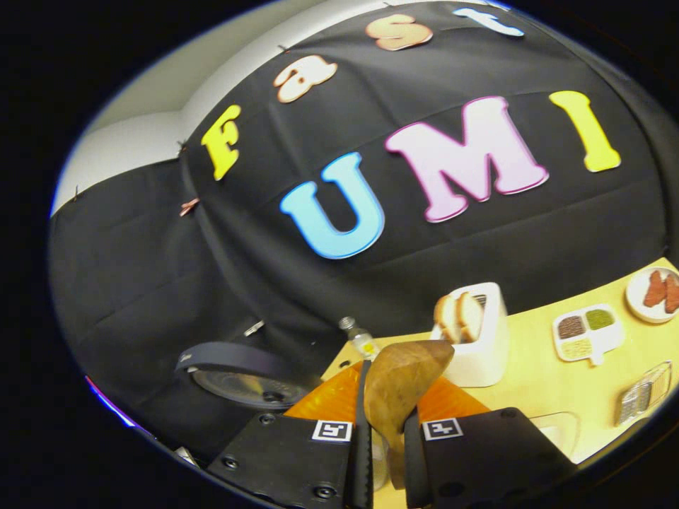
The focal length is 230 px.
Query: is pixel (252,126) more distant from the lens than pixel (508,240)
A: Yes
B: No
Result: A: Yes
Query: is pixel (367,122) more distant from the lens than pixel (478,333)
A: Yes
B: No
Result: A: Yes
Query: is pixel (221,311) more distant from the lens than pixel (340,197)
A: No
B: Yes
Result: B: Yes
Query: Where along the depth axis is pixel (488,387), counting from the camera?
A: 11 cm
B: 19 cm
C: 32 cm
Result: C: 32 cm
